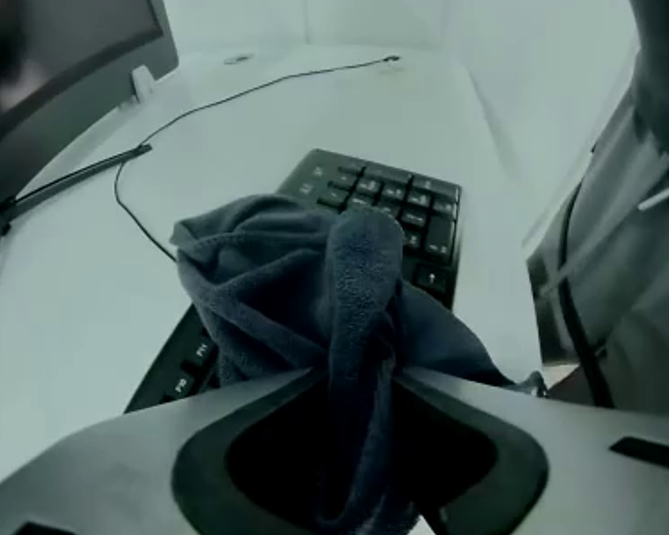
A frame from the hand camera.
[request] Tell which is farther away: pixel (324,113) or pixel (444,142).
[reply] Depth comparison of pixel (324,113) and pixel (444,142): the farther is pixel (324,113).
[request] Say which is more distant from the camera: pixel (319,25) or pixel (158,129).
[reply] Between pixel (319,25) and pixel (158,129), the more distant from the lens is pixel (319,25).
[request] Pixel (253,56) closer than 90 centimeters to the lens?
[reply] Yes
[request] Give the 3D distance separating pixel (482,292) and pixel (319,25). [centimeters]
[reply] The direct distance between pixel (482,292) and pixel (319,25) works out to 67.1 centimeters.
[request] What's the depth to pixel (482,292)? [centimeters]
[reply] Along the camera's viewing axis, pixel (482,292) is 15.9 centimeters out.
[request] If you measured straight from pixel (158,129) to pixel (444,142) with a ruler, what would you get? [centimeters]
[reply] Straight-line distance, pixel (158,129) to pixel (444,142): 36.6 centimeters.
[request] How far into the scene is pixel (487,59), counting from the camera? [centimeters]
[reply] Pixel (487,59) has a depth from the camera of 44.8 centimeters.
